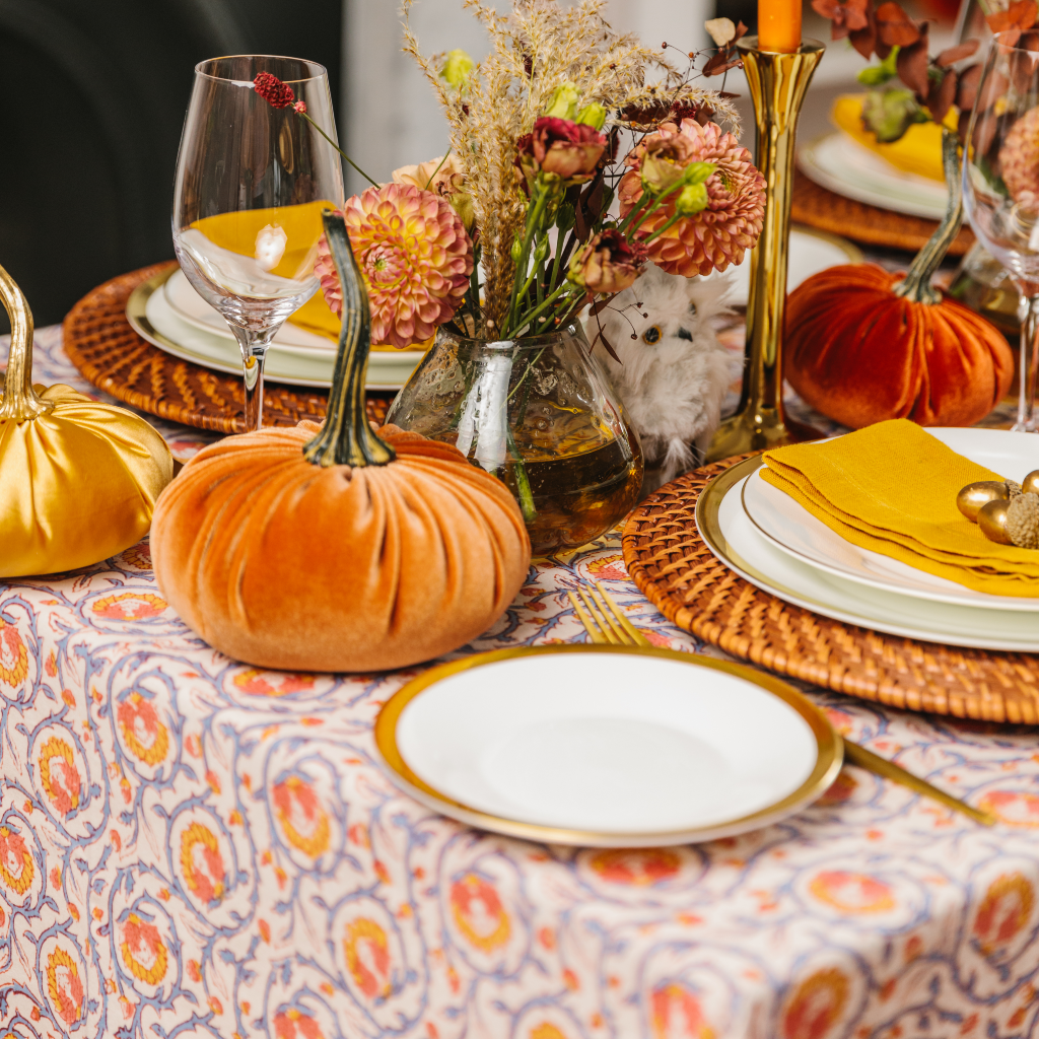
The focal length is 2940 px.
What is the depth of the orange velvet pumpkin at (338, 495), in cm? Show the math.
Edges: (323, 211), (530, 553)
True size ≈ 18.4 cm
Size in the image = √((530 − 323)² + (553 − 211)²) = 400 px
Distance from the camera = focal length × true size ÷ size in the image = 2940 × 18.4 ÷ 400 = 135.2 cm
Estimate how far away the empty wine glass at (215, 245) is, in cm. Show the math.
Edges: (274, 55), (246, 429)
True size ≈ 18.4 cm
Size in the image = √((274 − 246)² + (429 − 55)²) = 375 px
Distance from the camera = focal length × true size ÷ size in the image = 2940 × 18.4 ÷ 375 = 144.3 cm
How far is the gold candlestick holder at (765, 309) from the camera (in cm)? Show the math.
Edges: (789, 53), (760, 449)
True size ≈ 21.8 cm
Size in the image = √((789 − 760)² + (449 − 53)²) = 397 px
Distance from the camera = focal length × true size ÷ size in the image = 2940 × 21.8 ÷ 397 = 161.4 cm
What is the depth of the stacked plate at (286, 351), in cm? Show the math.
Edges: (130, 296), (402, 387)
True size ≈ 16.2 cm
Size in the image = √((402 − 130)² + (387 − 296)²) = 287 px
Distance from the camera = focal length × true size ÷ size in the image = 2940 × 16.2 ÷ 287 = 166.0 cm
